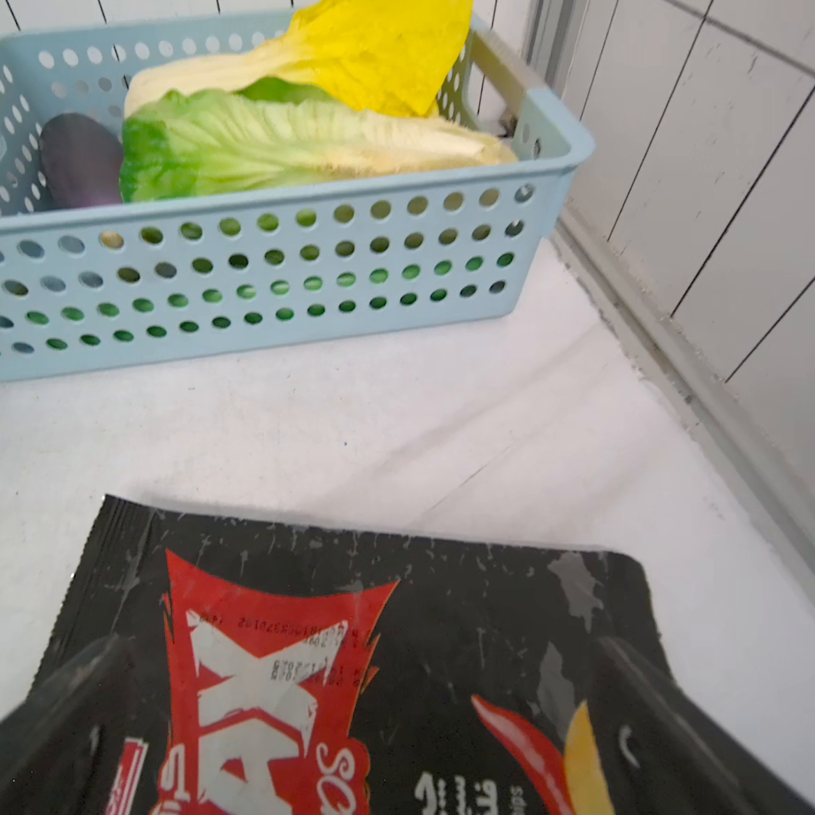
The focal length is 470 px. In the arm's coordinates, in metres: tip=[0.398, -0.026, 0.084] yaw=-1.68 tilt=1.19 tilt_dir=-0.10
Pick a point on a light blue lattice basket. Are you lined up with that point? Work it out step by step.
Light blue lattice basket: pixel (45, 292)
Spot straight below the gripper: (366, 715)
Error right in the picture ≈ -0.132 m
Error up in the picture ≈ 0.133 m
Picture right, in the arm's axes = (cos(yaw), sin(yaw)) = (cos(-1.68), sin(-1.68)) = (-0.109, -0.994)
Picture up, in the arm's axes = (-sin(yaw), cos(yaw)) = (0.994, -0.109)
Move = error right · picture right + error up · picture up = -0.132 · (-0.109, -0.994) + 0.133 · (0.994, -0.109) = (0.147, 0.117) m
Target = tip + move = (0.398, -0.026) + (0.147, 0.117) = (0.545, 0.091) m
Length of the move = √(0.147² + 0.117²) = 0.188 m
Lined up (within 0.02 m)? 0.188 ≥ 0.02, so no
